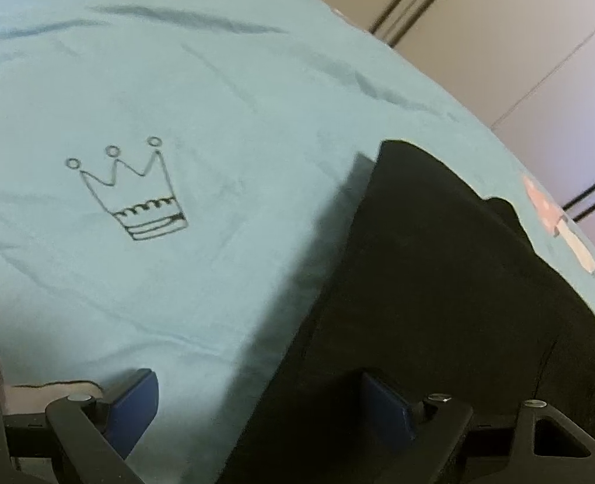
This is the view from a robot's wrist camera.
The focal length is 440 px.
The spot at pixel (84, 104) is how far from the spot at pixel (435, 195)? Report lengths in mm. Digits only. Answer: 198
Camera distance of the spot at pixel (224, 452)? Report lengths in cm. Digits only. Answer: 16.4
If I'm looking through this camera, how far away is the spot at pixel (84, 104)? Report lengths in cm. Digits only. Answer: 21.0
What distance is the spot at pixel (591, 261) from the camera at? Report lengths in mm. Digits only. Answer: 489
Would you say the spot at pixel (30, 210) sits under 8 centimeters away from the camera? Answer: no
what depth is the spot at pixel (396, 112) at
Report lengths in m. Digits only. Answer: 0.359
